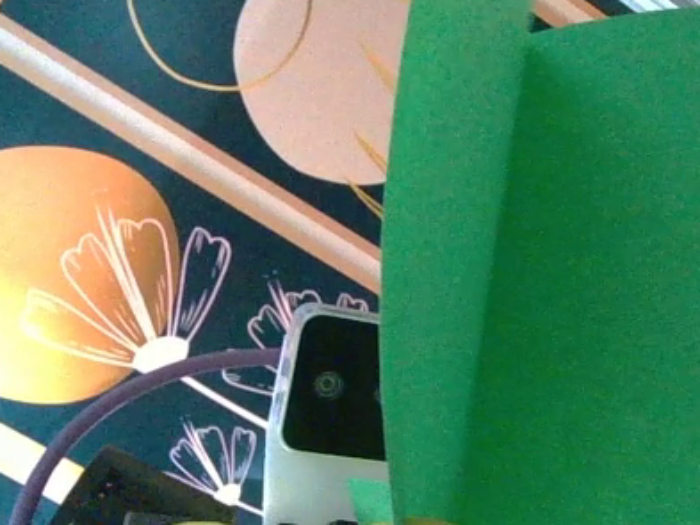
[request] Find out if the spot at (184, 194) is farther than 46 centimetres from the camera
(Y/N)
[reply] Y
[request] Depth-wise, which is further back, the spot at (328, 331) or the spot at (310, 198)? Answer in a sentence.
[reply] Comparing how far the spot at (328, 331) and the spot at (310, 198) are from the camera, the farther is the spot at (310, 198).
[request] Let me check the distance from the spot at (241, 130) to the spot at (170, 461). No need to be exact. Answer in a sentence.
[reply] The real-world distance between the spot at (241, 130) and the spot at (170, 461) is approximately 35 centimetres.
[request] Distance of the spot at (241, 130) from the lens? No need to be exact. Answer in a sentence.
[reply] The distance between the lens and the spot at (241, 130) is 75 centimetres.
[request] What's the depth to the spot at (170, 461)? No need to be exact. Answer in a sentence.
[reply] In camera coordinates, the spot at (170, 461) has a depth of 72 centimetres.
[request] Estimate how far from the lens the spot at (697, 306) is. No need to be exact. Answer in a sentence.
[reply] The distance between the lens and the spot at (697, 306) is 14 centimetres.
